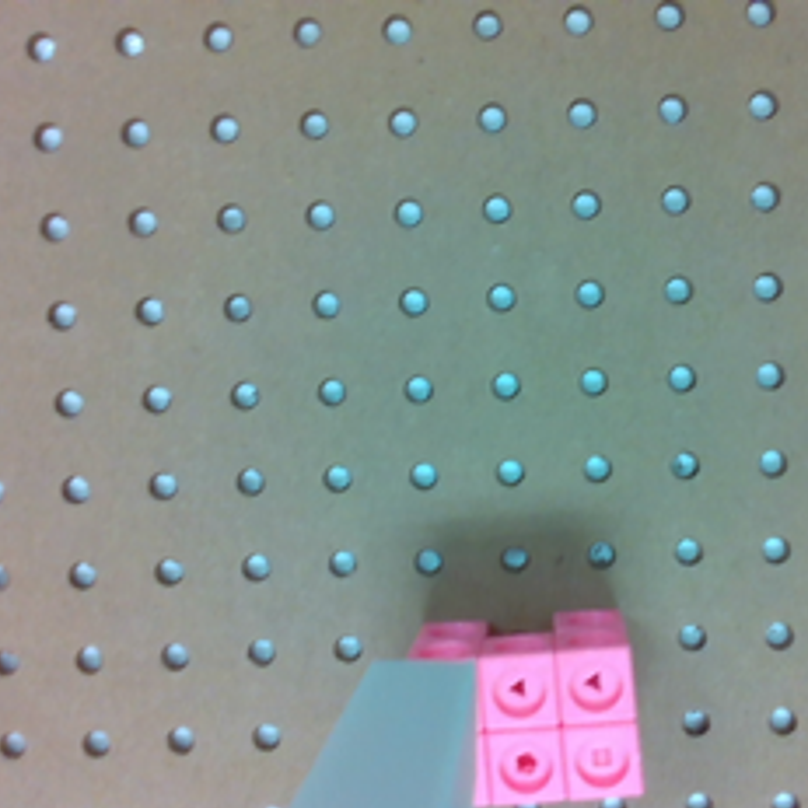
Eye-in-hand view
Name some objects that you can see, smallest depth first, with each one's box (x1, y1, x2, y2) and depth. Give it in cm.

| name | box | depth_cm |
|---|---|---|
| pink plastic block | [479, 633, 560, 731] | 27.4 |
| pink plastic block | [553, 609, 637, 728] | 27.4 |
| pink plastic block | [563, 724, 644, 801] | 27.5 |
| pink plastic block | [483, 728, 567, 808] | 28.0 |
| pink plastic block | [409, 623, 490, 661] | 29.6 |

